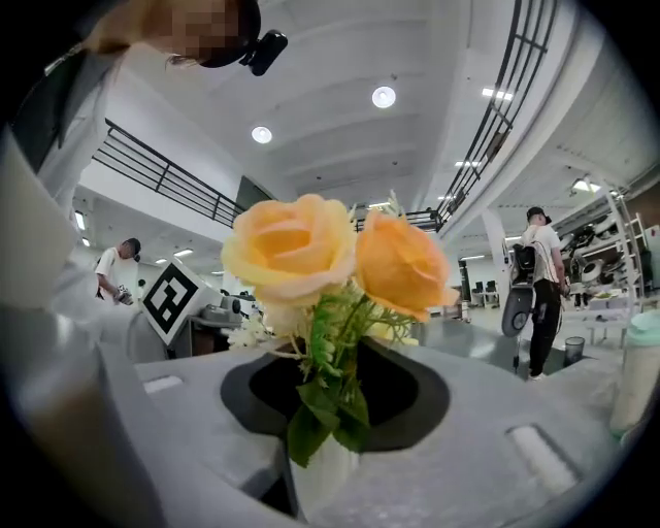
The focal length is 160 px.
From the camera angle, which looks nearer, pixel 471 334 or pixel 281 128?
pixel 471 334

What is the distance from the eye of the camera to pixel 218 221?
3.396 meters

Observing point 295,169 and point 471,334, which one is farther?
point 295,169

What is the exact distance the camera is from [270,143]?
448.4 centimetres

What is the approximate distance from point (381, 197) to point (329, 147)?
13.064ft

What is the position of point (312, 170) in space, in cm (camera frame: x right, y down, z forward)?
(-88.5, -371.0, 605.4)

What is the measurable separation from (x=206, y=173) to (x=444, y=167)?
810.9cm

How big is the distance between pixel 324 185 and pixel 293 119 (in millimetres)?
3357

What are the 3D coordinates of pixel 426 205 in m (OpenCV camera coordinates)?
(4.906, -2.808, 7.371)

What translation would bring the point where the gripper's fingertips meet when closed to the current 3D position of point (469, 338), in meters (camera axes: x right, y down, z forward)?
(2.654, 1.514, 2.168)

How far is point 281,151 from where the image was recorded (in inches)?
192.21

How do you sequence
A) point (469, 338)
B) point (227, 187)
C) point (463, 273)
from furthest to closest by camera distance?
point (463, 273) > point (227, 187) > point (469, 338)

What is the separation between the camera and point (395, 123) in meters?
3.982

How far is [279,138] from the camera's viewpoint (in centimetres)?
435.4

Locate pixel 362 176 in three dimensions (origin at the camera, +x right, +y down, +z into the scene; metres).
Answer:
(1.273, -3.654, 6.463)

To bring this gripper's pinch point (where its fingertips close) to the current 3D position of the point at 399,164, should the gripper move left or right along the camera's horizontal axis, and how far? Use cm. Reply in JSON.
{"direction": "right", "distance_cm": 274.8}

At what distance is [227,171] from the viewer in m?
3.826

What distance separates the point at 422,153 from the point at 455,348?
5.991 metres

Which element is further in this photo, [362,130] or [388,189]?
[388,189]

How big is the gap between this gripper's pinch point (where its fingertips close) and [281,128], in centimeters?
596.1

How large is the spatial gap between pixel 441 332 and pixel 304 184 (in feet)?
24.549

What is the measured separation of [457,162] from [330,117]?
16.251 ft

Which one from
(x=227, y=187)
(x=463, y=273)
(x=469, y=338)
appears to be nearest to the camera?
(x=469, y=338)

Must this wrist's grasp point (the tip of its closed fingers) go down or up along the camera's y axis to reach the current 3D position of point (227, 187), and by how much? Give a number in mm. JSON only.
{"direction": "up", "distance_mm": 2160}

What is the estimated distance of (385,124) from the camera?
4.064 m

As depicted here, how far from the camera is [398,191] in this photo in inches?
288.39

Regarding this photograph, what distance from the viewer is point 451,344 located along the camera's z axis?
2.219 m
